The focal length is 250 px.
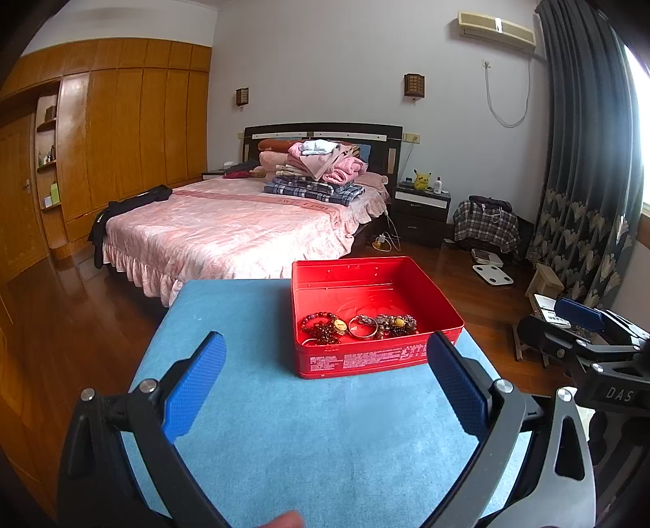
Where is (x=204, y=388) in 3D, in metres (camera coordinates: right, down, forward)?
(-0.051, 0.051, 0.086)

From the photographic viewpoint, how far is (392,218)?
6.885 feet

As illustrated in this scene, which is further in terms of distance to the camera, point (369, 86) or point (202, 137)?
point (202, 137)

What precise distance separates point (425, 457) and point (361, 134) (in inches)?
100.49

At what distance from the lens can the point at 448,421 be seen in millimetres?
249

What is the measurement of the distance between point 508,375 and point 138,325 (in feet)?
6.31

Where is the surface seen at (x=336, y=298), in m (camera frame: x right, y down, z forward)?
(0.020, 0.062, 0.492)

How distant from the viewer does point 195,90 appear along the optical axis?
255.9 centimetres

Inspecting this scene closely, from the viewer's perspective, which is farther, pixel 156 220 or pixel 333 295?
pixel 156 220

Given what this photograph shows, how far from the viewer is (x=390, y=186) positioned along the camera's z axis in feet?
7.57

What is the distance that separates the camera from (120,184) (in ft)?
6.88

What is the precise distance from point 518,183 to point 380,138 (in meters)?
1.45

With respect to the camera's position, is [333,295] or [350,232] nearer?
[333,295]

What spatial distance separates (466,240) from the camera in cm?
200.0

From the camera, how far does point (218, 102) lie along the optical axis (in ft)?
9.12

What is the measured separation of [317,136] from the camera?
2423 mm

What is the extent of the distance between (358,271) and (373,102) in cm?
231.2
